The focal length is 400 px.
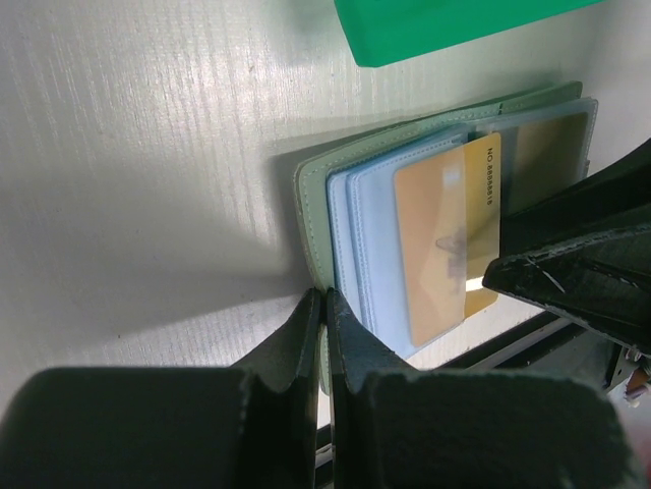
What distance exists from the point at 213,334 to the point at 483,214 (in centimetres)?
12.1

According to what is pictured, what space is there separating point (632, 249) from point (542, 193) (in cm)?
5.8

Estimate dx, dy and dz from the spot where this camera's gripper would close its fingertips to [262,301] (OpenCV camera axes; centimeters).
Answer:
(-1.9, 0.1, 0.1)

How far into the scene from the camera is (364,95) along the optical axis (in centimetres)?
13.9

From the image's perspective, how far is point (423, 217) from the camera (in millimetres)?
155

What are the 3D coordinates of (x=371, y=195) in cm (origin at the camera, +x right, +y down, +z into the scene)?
(1.9, -2.0, 14.0)

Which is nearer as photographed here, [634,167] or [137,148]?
[137,148]

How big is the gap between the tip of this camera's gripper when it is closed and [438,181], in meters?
0.066

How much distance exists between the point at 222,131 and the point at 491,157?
4.25 inches

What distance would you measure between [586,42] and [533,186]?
75mm

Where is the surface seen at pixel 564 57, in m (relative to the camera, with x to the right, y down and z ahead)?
(0.114, -0.090, 0.180)

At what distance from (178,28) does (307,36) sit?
3.8cm

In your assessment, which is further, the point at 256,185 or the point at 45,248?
the point at 256,185

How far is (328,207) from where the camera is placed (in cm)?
13.8

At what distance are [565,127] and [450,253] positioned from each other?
0.275ft

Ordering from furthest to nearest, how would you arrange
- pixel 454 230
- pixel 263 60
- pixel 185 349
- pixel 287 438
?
pixel 454 230, pixel 185 349, pixel 263 60, pixel 287 438

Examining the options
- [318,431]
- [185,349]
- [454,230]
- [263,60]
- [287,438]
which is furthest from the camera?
[454,230]

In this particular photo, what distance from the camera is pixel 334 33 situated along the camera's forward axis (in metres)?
0.125

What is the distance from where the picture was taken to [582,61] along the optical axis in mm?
189

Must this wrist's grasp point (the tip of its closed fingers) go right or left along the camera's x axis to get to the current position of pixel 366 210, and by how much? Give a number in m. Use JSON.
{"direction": "right", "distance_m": 0.019}

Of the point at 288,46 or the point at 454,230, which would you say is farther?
the point at 454,230

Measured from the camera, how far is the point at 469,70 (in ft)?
0.515

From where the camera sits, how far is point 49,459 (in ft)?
0.096

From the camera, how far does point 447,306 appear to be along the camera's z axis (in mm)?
180

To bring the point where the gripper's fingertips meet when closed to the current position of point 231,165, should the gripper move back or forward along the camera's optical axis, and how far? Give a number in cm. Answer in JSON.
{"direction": "back", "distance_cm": 2.4}

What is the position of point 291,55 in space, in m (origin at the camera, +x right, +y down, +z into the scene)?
(-0.008, -0.061, 0.122)

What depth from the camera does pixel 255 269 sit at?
144mm
